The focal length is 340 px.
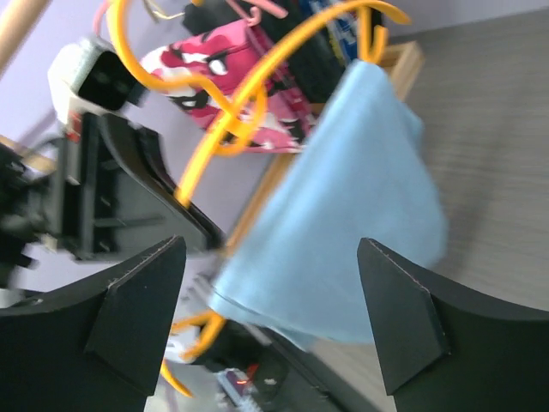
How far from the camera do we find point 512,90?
0.541 meters

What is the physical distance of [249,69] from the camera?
478 mm

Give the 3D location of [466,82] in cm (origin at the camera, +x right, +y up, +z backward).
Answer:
(34.8, 22.4, -60.7)

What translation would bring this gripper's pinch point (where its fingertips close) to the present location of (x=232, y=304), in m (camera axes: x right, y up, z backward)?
(-0.031, -0.058, -0.108)

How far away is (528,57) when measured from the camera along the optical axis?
54.7cm

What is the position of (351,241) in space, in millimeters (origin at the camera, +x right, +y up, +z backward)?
(72, -34, -319)

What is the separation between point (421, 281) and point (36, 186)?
26.9cm

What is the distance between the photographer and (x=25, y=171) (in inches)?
10.05

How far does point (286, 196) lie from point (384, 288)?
0.171 metres

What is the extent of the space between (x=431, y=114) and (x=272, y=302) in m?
0.528

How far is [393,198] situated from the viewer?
350 mm

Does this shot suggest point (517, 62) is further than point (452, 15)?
No

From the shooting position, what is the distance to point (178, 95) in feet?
2.012

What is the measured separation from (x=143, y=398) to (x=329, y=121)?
0.249 m

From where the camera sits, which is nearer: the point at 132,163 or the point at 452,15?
the point at 132,163

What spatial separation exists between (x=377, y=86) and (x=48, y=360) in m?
0.312

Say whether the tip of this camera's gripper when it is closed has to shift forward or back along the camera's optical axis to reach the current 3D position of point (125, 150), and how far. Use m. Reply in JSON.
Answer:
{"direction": "forward", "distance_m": 0.070}

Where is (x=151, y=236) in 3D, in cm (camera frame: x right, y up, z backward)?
(-7.6, -1.9, -20.6)

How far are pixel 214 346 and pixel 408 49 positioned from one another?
26.43 inches

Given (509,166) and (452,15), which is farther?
(452,15)

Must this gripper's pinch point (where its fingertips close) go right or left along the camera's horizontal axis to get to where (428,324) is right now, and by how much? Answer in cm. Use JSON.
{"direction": "right", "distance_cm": 4.0}

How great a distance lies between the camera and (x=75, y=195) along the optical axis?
0.719ft

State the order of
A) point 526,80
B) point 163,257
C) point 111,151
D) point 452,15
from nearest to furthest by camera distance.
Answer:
point 163,257
point 111,151
point 526,80
point 452,15

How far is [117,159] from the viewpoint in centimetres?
20.9

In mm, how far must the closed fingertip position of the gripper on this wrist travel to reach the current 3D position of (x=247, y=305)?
125

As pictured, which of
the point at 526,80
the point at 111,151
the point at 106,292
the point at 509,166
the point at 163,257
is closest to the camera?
the point at 106,292

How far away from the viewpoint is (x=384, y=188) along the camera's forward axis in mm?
336
